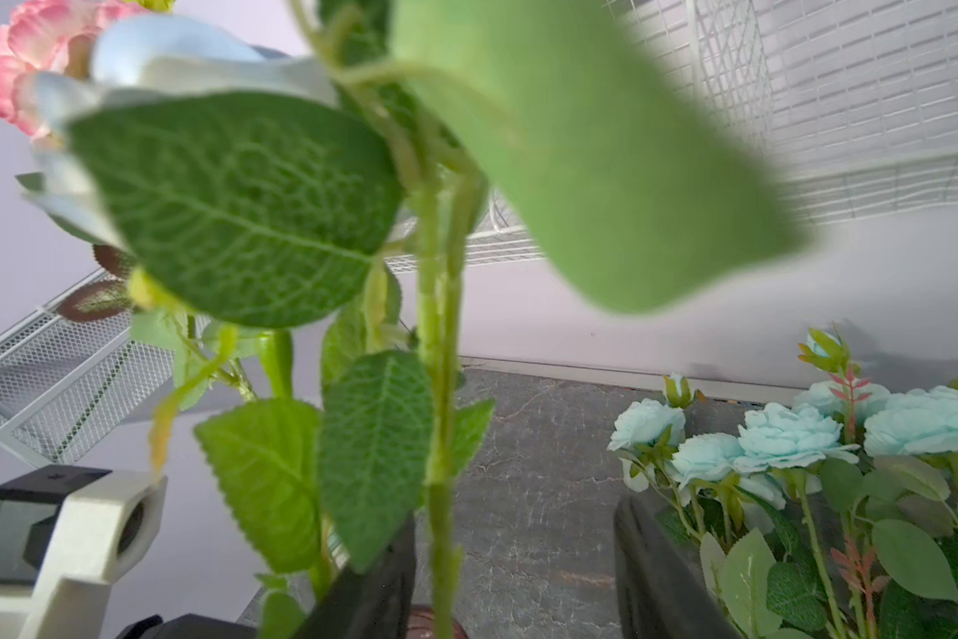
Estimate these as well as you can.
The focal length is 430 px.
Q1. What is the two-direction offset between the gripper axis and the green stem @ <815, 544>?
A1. Move 19.4 centimeters right and 17.6 centimeters down.

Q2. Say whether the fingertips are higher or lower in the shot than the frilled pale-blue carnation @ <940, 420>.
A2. In the shot, the fingertips appear lower than the frilled pale-blue carnation @ <940, 420>.

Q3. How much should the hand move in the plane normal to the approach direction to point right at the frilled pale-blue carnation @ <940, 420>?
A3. You'd move 24.7 centimeters right and 9.2 centimeters down.

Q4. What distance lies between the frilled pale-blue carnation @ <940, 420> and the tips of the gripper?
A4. I'd put it at 29.4 centimeters.

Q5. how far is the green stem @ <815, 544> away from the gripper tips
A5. Looks like 28.7 centimeters.

